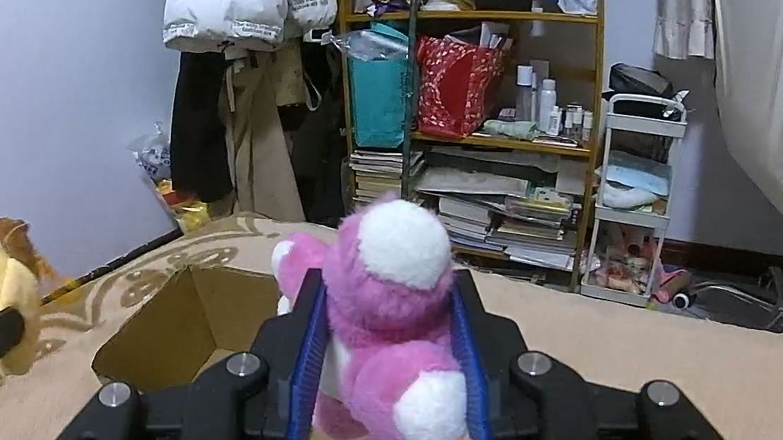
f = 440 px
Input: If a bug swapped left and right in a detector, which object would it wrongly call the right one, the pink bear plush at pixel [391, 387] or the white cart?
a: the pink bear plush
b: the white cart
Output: a
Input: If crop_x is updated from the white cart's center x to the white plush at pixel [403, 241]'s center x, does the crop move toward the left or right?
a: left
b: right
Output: a
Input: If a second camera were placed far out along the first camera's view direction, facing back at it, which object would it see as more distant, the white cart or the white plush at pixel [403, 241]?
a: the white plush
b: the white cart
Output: a
